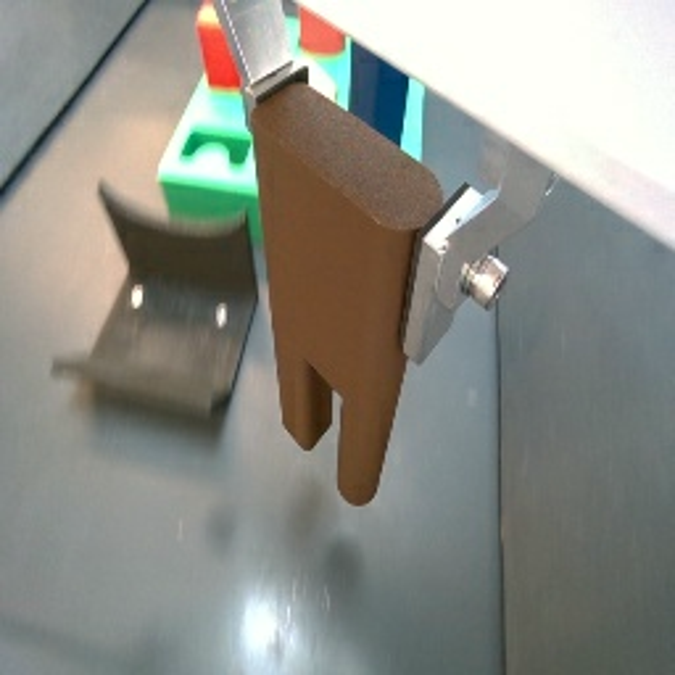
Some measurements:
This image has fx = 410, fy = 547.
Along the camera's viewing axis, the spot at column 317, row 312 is 14.5 cm out.
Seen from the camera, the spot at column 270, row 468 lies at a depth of 29.9 cm.
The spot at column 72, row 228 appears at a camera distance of 40.0 cm.
